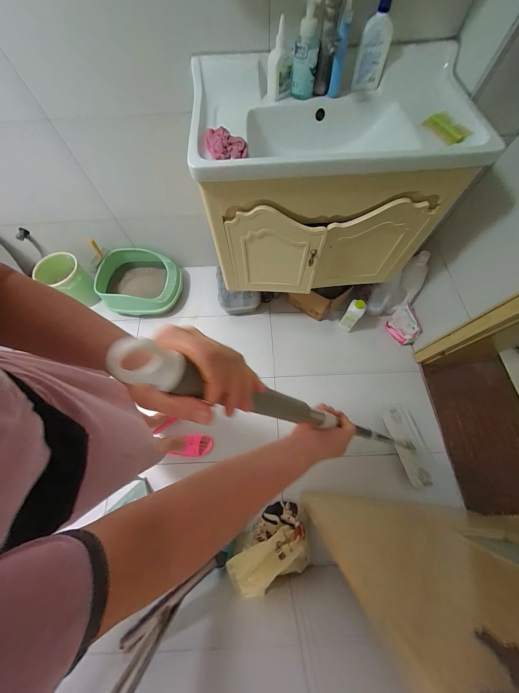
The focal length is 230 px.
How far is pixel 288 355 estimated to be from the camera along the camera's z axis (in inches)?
55.16

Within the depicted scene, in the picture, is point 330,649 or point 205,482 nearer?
point 205,482

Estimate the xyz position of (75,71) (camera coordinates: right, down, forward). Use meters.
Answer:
(-0.628, -0.938, 0.771)

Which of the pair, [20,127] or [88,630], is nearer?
[88,630]

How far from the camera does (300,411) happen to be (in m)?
0.306

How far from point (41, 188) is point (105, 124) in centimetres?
52.3

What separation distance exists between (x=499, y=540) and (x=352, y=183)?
1.122m

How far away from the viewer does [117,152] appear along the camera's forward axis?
0.959 m

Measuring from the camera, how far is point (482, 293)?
1036mm

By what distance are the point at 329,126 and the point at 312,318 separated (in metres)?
0.842

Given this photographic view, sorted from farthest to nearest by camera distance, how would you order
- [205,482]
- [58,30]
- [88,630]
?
[58,30] → [205,482] → [88,630]

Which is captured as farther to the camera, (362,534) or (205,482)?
(362,534)

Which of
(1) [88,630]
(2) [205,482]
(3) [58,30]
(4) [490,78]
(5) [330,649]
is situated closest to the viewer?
(1) [88,630]

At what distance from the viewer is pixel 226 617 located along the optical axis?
0.672m

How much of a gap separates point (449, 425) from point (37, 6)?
2193mm

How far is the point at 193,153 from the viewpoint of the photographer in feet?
1.860

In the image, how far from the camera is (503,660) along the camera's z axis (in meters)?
0.202

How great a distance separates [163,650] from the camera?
1.935 ft

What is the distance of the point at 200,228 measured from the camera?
1.259 m

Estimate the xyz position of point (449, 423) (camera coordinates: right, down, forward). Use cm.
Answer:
(96.6, 38.8, 114.6)

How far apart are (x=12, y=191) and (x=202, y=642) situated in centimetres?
193.6

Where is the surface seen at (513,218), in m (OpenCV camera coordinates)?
(0.953, -0.482, 0.847)

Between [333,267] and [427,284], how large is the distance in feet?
1.884
